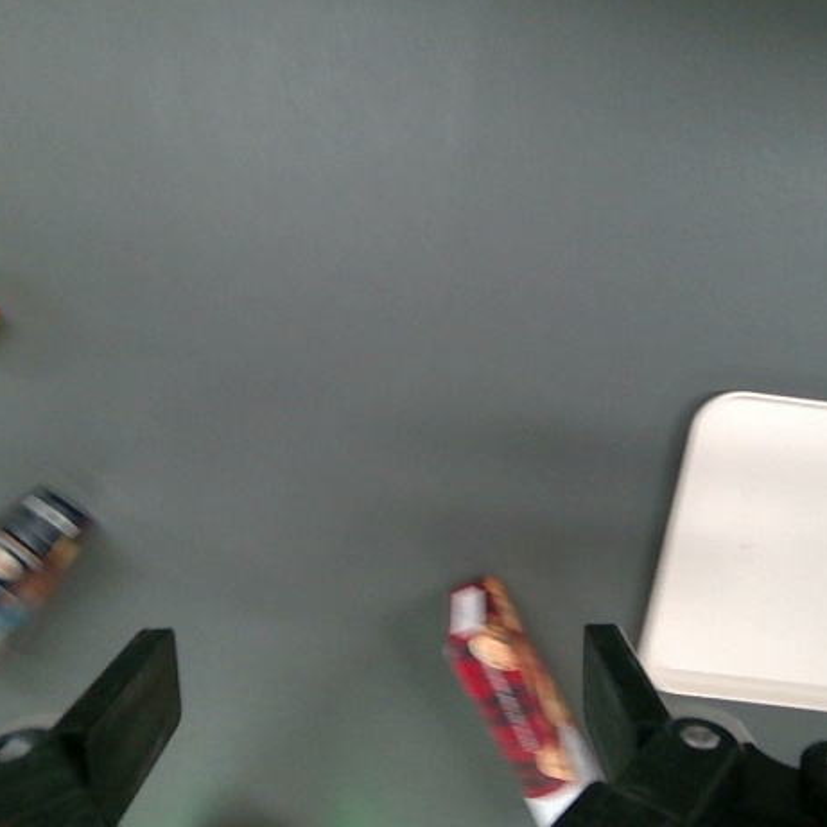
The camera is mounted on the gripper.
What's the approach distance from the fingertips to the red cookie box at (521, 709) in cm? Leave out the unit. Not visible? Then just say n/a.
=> 31.8
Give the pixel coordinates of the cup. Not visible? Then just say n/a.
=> n/a
